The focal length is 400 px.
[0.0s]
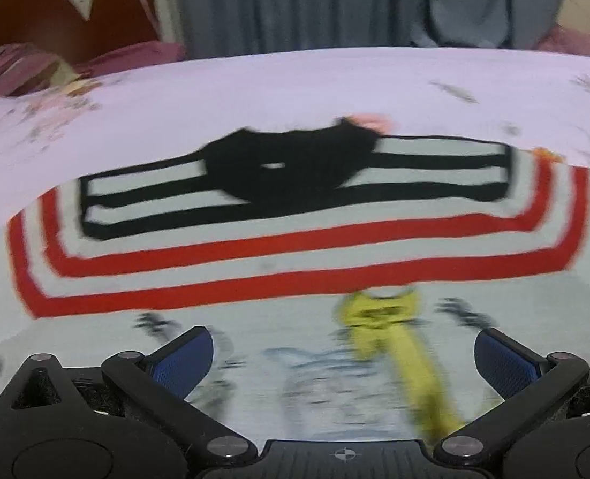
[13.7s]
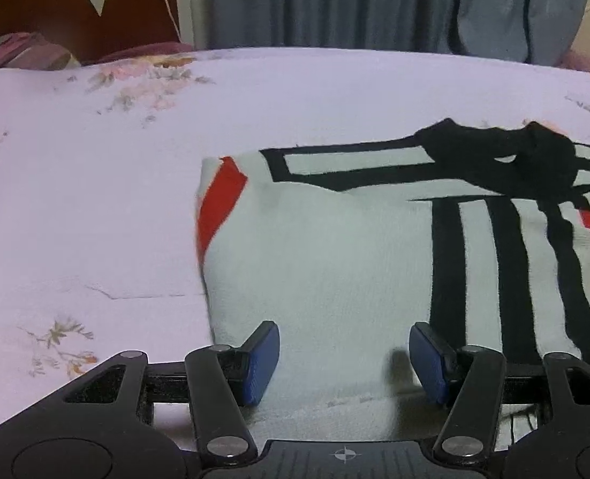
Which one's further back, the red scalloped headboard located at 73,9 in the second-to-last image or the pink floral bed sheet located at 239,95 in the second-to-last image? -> red scalloped headboard
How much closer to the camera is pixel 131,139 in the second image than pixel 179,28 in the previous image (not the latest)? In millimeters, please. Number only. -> 1124
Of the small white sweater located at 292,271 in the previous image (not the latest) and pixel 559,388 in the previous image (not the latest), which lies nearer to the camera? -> pixel 559,388 in the previous image (not the latest)
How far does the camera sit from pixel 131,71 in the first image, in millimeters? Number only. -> 558
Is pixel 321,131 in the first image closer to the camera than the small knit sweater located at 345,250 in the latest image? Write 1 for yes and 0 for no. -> 0
